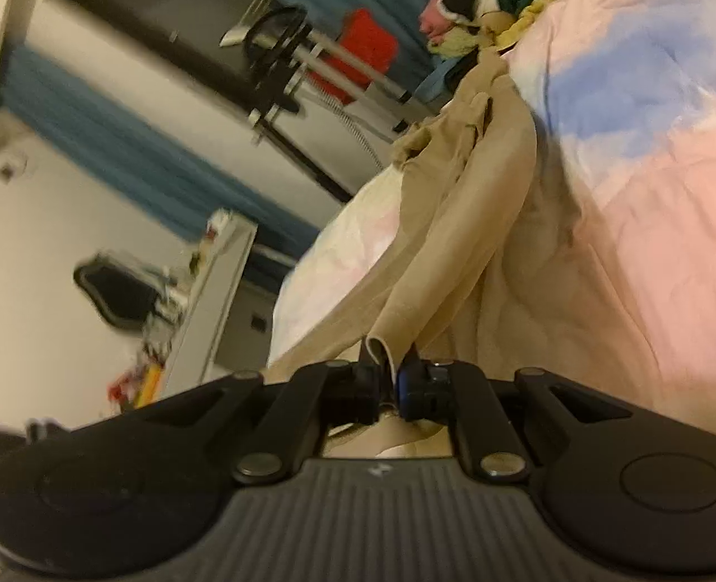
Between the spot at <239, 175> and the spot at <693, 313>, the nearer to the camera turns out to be the spot at <693, 313>.
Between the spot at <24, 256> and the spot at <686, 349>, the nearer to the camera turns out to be the spot at <686, 349>.
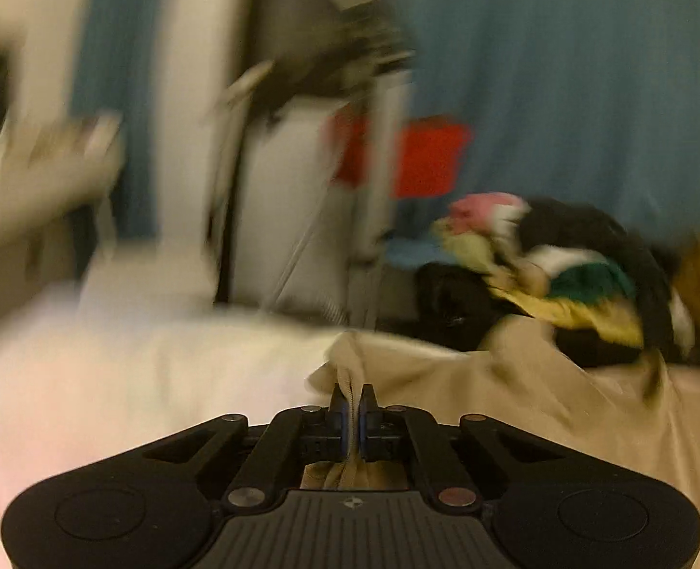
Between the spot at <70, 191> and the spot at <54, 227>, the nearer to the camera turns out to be the spot at <70, 191>.
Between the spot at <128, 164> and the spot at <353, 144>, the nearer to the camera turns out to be the spot at <353, 144>.
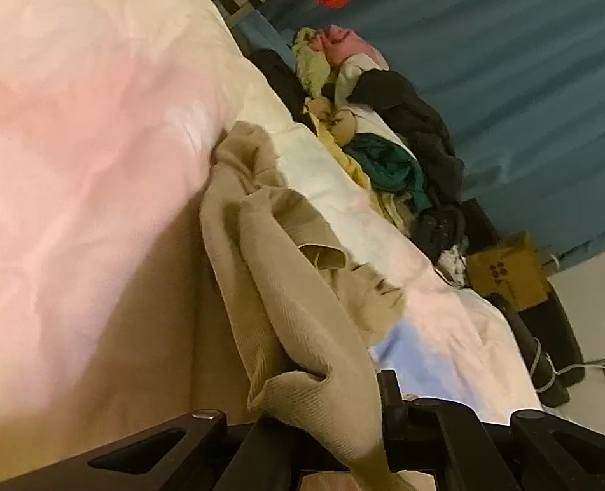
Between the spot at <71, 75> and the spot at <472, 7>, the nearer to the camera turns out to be the spot at <71, 75>.
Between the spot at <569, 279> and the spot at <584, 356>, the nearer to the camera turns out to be the spot at <584, 356>.
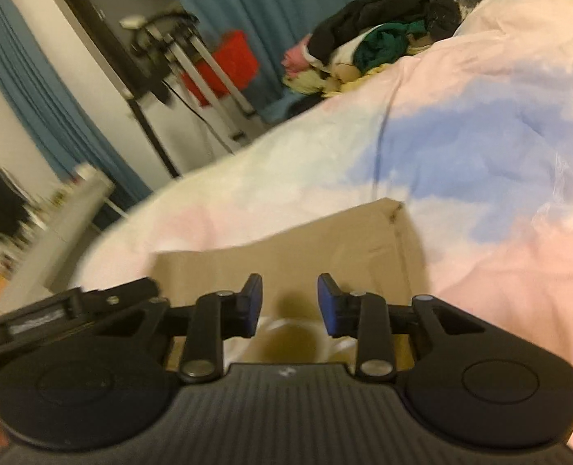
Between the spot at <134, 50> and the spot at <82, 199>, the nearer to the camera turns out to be the spot at <134, 50>.
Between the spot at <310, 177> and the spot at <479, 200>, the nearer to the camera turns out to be the spot at <479, 200>.
